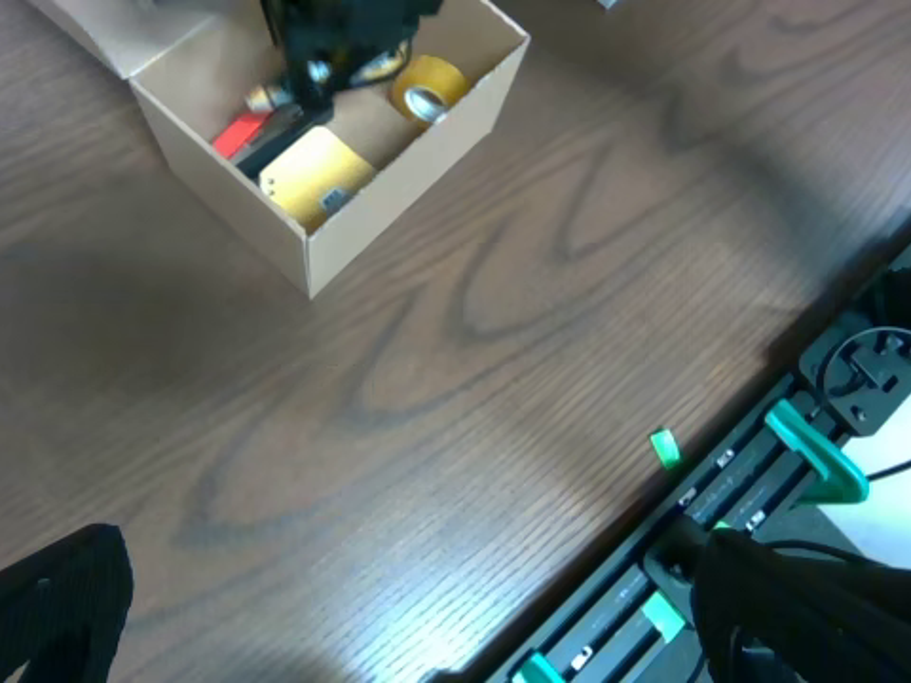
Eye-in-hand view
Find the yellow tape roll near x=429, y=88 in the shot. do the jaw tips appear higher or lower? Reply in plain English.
The jaw tips are lower in the shot.
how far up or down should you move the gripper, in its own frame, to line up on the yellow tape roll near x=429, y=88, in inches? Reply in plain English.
The up/down offset of the yellow tape roll near x=429, y=88 from the tool axis, in the gripper frame, is 1.7 inches up.
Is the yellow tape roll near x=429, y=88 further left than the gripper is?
nope
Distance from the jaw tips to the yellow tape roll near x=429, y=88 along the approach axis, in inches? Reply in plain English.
Ignoring sideways offset, the yellow tape roll near x=429, y=88 is ahead of the fingertips along the gripper's pointing direction by 14.8 inches.
